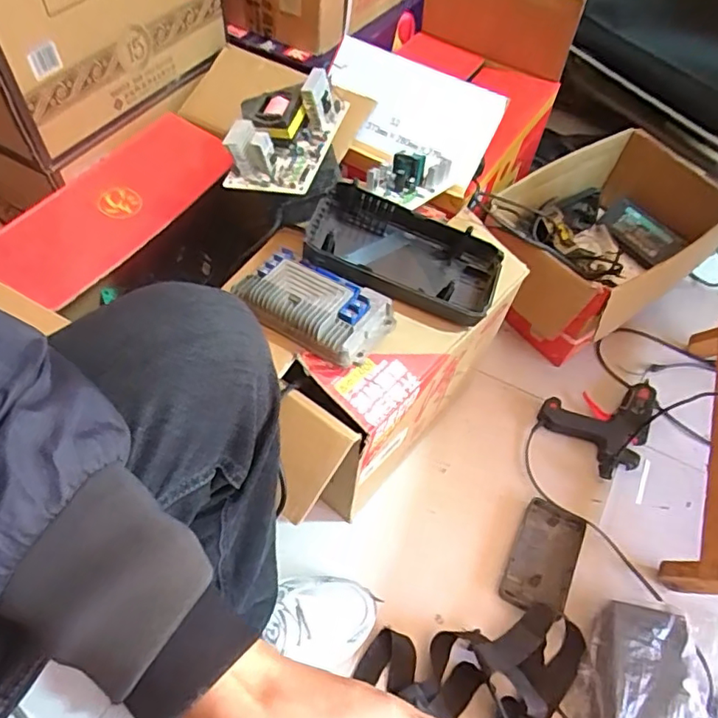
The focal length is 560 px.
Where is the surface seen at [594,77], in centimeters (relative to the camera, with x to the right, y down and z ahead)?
(42.7, -51.1, 101.7)

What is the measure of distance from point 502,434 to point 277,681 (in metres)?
0.697

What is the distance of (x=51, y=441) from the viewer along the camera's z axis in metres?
0.254

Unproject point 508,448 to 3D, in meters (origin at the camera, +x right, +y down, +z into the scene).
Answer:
(0.232, 0.139, 0.874)

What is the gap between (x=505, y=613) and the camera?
0.731m

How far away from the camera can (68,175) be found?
763 millimetres

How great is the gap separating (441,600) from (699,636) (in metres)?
0.310

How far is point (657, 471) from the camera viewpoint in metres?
0.860

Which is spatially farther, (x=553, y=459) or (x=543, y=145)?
(x=543, y=145)

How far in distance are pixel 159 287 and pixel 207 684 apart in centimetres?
23.6

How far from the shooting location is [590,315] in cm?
85.7

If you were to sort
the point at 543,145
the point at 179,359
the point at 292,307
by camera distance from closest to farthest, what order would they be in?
1. the point at 179,359
2. the point at 292,307
3. the point at 543,145

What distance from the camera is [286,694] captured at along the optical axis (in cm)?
23.7

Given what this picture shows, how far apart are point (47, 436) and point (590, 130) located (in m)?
1.265

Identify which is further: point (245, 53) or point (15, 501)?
point (245, 53)

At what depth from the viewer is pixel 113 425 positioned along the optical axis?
28.8cm

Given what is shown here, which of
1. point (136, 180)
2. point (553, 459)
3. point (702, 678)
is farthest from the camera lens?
point (553, 459)

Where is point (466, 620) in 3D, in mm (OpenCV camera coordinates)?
(138, 337, 724)

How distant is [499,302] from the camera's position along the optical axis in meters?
0.691

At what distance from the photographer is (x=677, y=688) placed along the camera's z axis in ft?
1.991

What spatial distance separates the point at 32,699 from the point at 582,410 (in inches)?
33.10

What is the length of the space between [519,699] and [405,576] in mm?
197

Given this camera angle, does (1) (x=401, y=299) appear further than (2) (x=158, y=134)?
No
